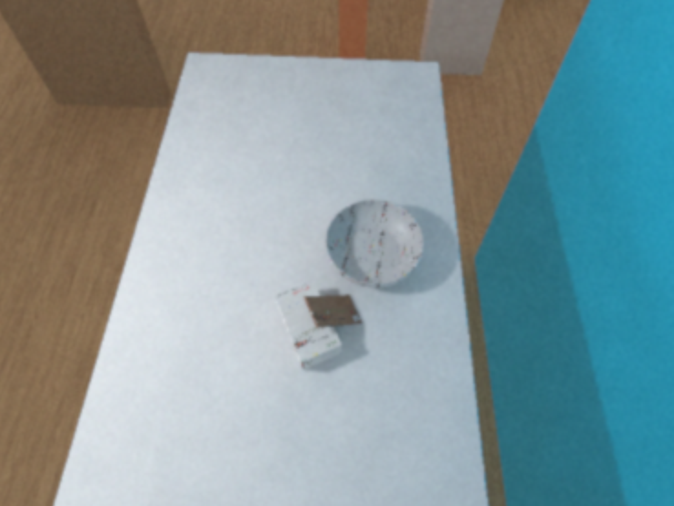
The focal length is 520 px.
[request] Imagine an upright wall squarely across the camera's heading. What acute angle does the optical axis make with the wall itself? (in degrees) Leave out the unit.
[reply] 29
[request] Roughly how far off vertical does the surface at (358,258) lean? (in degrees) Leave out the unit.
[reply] 89
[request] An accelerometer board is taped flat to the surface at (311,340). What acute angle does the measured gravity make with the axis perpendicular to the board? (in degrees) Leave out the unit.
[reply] 0
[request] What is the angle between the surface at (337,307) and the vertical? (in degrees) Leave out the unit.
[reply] 51
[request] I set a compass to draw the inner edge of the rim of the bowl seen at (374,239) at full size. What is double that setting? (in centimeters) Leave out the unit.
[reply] 16
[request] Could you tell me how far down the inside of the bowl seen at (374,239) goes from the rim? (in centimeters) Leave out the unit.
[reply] 4
